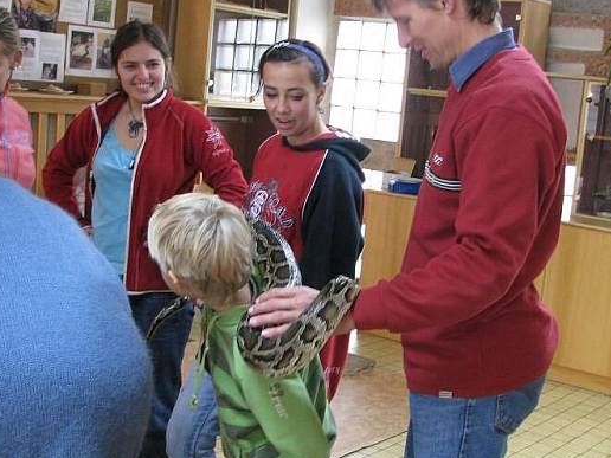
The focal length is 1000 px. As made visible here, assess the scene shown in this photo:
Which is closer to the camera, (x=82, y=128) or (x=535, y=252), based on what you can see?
(x=535, y=252)

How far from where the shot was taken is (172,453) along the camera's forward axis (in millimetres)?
2829

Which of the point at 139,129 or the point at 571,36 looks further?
the point at 571,36

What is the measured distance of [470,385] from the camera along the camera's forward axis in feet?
6.55

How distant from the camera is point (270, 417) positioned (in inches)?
78.1

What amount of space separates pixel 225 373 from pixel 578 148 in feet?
14.7

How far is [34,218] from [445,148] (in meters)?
0.80

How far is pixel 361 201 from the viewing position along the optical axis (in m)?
2.76

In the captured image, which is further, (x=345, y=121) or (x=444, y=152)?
(x=345, y=121)

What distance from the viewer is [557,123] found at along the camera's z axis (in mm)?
1910

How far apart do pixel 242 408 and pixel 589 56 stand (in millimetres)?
5229

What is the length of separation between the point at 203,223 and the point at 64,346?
41cm

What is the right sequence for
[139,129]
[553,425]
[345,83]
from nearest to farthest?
[139,129] → [553,425] → [345,83]

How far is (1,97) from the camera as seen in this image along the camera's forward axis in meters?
3.15

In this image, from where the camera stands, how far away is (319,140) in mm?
2756

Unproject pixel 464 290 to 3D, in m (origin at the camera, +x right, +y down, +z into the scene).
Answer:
(0.29, 0.11, 1.84)

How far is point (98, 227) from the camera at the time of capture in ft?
10.6

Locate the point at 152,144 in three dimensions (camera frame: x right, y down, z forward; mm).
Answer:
(-481, -263, 3166)

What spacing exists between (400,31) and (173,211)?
594 millimetres

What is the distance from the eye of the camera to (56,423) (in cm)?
162

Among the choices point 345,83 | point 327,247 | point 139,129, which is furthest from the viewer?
point 345,83

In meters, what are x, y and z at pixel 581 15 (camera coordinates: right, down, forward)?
(1.84, -1.42, 6.69)

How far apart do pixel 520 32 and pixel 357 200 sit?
4.11 m
